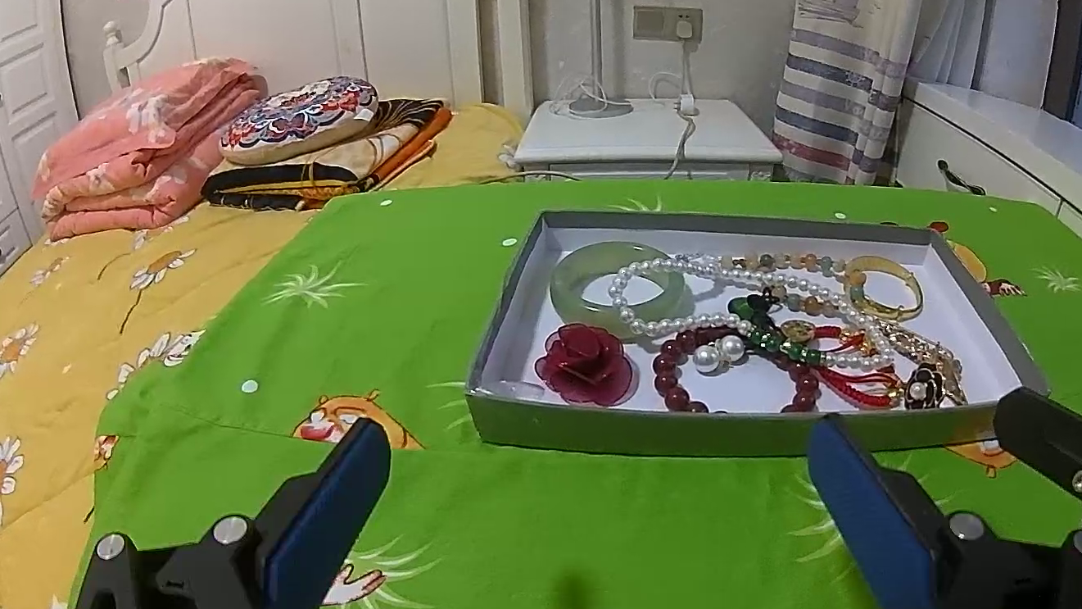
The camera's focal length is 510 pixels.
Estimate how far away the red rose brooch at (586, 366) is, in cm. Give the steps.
Physical size: about 4.6 cm
Edges: (545, 344), (629, 390)
Size in the image = sqrt((629 - 545)^2 + (390 - 344)^2) = 96 px
Distance from the camera = focal length * physical size / size in the image = 510 * 4.6 / 96 = 24.4 cm
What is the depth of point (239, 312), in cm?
29.1
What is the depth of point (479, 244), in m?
0.365
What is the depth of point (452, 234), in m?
0.382
